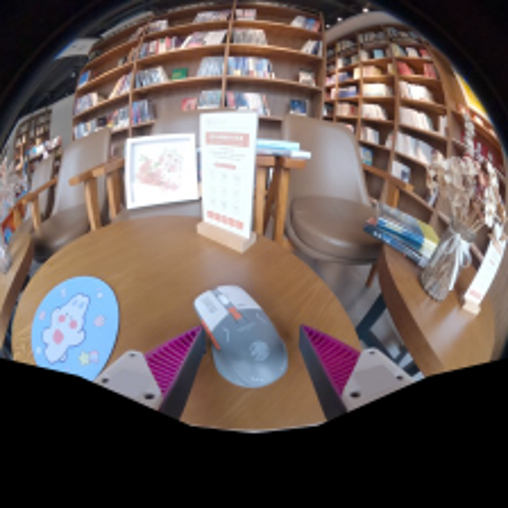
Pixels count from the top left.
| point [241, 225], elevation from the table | 3.8cm |
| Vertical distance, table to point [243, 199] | 8.3cm |
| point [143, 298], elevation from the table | 0.0cm |
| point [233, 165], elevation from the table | 13.2cm |
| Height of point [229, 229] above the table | 2.2cm |
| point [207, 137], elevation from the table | 17.2cm |
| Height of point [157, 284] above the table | 0.0cm |
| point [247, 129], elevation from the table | 18.7cm |
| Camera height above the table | 19.3cm |
